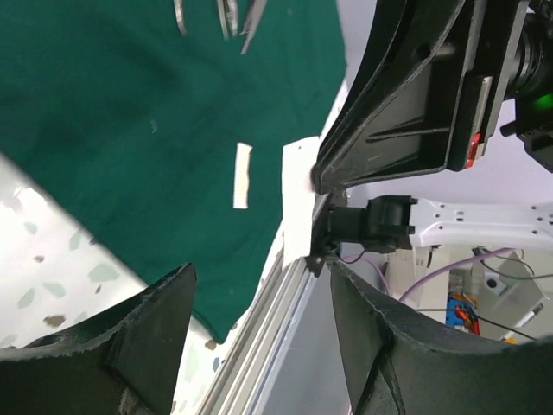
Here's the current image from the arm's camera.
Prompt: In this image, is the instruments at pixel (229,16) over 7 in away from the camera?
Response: Yes

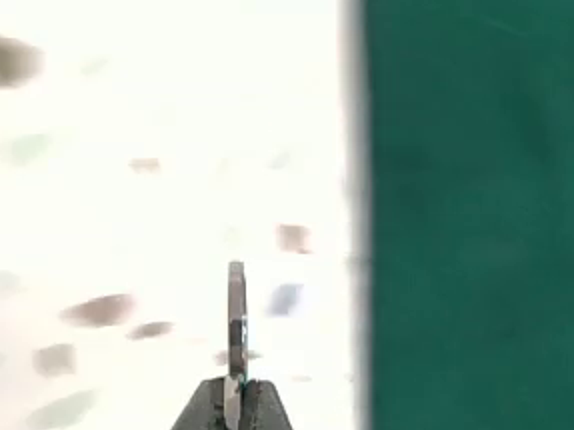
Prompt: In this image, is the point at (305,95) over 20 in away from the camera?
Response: No

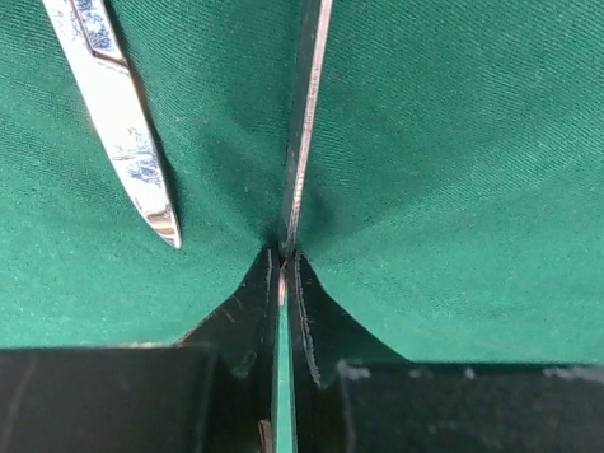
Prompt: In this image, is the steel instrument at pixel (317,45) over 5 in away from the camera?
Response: No

